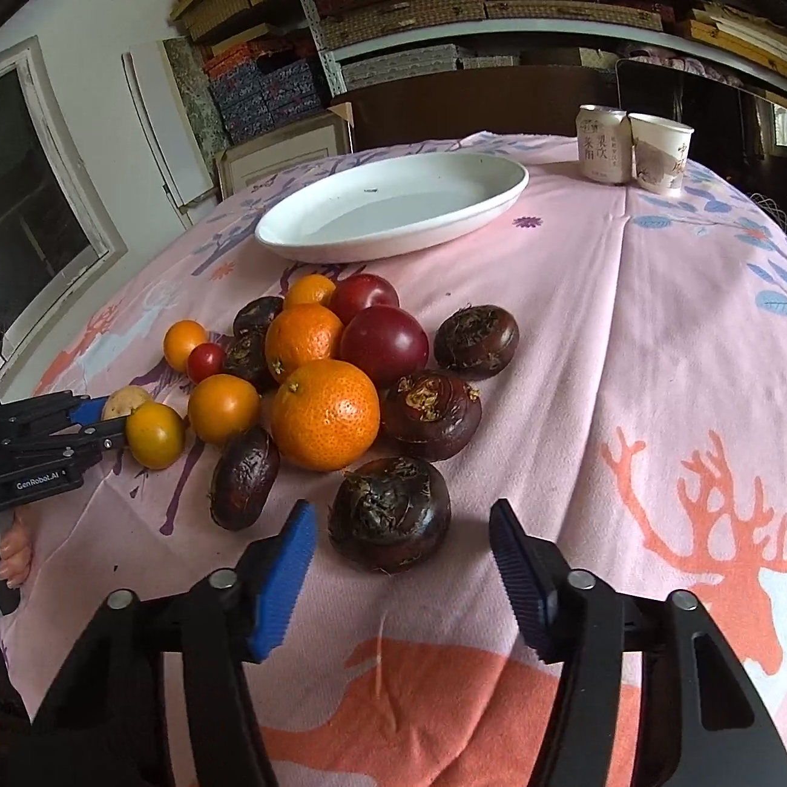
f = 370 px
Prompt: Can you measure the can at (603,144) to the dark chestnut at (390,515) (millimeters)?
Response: 411 millimeters

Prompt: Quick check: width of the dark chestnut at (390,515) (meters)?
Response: 0.039 meters

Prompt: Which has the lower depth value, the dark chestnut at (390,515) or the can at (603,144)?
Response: the dark chestnut

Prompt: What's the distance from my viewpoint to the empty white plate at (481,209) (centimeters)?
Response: 22.0 centimeters

